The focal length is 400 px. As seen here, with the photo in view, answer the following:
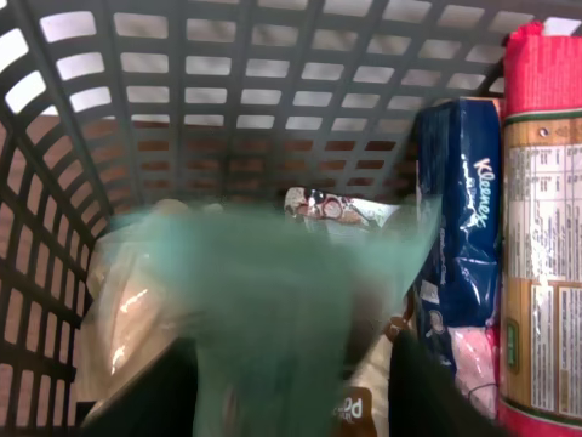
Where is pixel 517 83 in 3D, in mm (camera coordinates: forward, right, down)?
(248, 139, -83)

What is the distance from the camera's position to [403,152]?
33.2cm

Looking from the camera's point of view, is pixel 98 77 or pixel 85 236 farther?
pixel 85 236

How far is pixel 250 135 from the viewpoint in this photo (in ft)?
0.926

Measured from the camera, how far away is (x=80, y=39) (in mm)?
193

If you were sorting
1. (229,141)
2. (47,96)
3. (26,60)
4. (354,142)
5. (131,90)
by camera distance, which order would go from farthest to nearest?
(354,142)
(229,141)
(131,90)
(47,96)
(26,60)

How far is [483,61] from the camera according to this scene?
10.45 inches

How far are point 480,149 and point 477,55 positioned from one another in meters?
0.061

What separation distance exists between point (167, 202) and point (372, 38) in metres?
0.190

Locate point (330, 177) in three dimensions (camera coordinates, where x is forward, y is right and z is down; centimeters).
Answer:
(34.3, 3.4, -3.5)

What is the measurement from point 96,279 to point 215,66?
0.166 m

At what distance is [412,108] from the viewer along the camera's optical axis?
29.2cm

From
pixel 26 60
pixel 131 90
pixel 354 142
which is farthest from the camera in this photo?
pixel 354 142

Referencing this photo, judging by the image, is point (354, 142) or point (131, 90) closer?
point (131, 90)

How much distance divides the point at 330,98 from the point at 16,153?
0.620ft

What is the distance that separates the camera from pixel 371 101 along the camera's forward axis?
279 mm

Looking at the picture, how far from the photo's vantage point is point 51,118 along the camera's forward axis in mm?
210

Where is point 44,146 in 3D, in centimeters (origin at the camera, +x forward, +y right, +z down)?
(21.2, -13.8, -4.0)

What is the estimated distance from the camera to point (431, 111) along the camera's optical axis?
11.24 inches

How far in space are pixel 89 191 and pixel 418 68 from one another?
23.9cm

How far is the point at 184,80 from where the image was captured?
0.231m

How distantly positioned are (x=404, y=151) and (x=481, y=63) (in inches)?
3.37

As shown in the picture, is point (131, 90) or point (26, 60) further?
point (131, 90)
